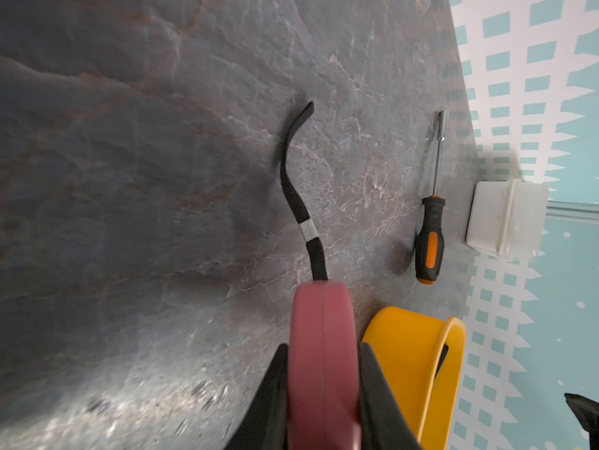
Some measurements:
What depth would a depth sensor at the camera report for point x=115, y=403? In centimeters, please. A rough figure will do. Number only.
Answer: 10
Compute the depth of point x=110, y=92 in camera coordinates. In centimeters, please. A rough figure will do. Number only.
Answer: 8
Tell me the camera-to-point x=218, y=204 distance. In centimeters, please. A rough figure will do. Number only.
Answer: 11
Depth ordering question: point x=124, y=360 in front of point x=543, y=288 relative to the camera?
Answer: Yes
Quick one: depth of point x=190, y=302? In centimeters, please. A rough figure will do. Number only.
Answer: 11
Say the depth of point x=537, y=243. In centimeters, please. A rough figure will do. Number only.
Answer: 46
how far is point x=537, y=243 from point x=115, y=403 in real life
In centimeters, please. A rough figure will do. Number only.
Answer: 65
